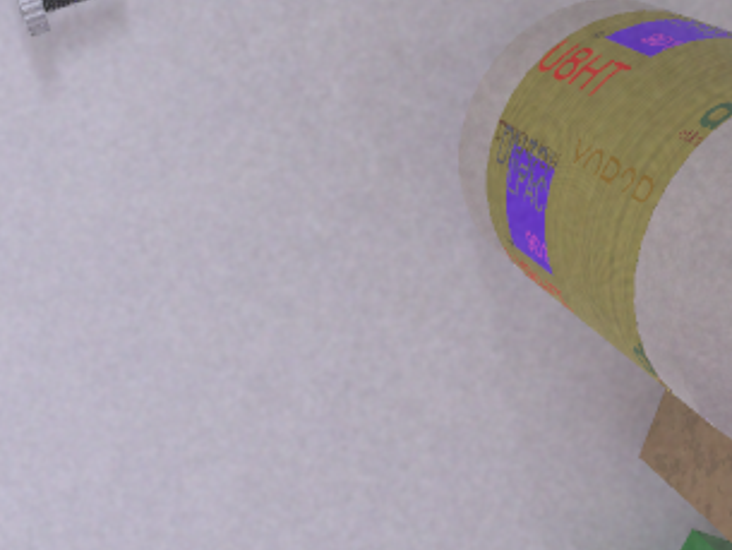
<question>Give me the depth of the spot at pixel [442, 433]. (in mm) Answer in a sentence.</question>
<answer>The distance between the lens and the spot at pixel [442, 433] is 337 mm.</answer>
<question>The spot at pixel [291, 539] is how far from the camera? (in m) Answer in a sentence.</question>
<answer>The distance between the lens and the spot at pixel [291, 539] is 0.334 m.</answer>
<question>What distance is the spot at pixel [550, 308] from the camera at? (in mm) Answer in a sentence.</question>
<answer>The z-distance from the camera to the spot at pixel [550, 308] is 335 mm.</answer>
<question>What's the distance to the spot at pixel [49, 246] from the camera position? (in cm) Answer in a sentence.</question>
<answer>In camera coordinates, the spot at pixel [49, 246] has a depth of 29.2 cm.</answer>
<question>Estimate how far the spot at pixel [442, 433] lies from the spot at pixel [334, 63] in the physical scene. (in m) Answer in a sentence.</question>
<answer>The distance from the spot at pixel [334, 63] to the spot at pixel [442, 433] is 0.090 m.</answer>
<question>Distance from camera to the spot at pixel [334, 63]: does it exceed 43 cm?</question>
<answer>No.</answer>
